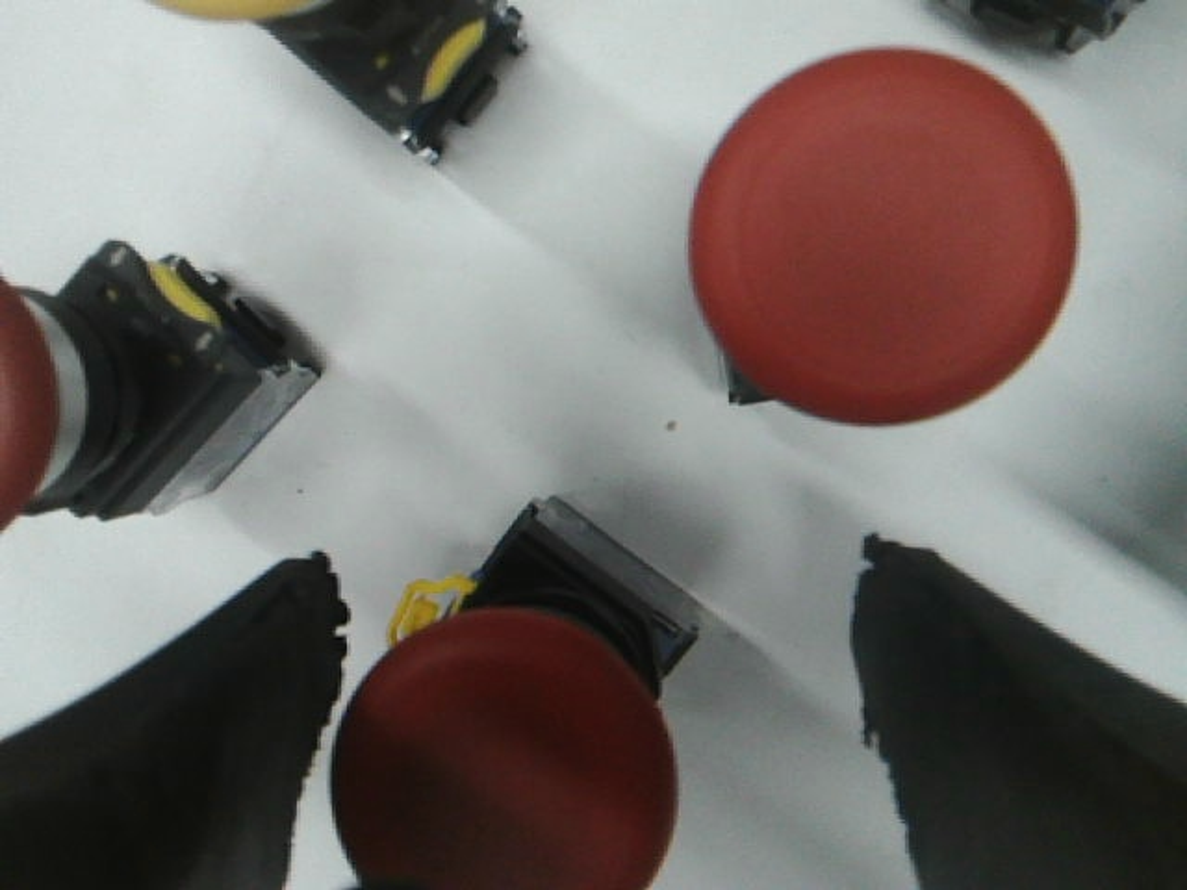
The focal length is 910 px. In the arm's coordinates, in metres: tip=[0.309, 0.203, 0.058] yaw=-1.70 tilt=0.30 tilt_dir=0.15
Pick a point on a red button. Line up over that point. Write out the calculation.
Red button: at (507, 751)
Spot straight below the gripper: (592, 667)
Error right in the image ~ -0.008 m
Error up in the image ~ -0.003 m
Image right, in the arm's axes = (cos(yaw), sin(yaw)) = (cos(-1.70), sin(-1.70)) = (-0.129, -0.992)
Image up, in the arm's axes = (-sin(yaw), cos(yaw)) = (0.992, -0.129)
Move = error right * image right + error up * image up = -0.008 * (-0.129, -0.992) + (-0.003) * (0.992, -0.129) = (-0.002, 0.008) m
New position = tip + move = (0.309, 0.203) + (-0.002, 0.008) = (0.307, 0.211) m
Length of the move = sqrt((-0.002)**2 + 0.008**2) = 0.008 m
Lined up before moving (within 0.02 m)? 0.008 < 0.02, so yes
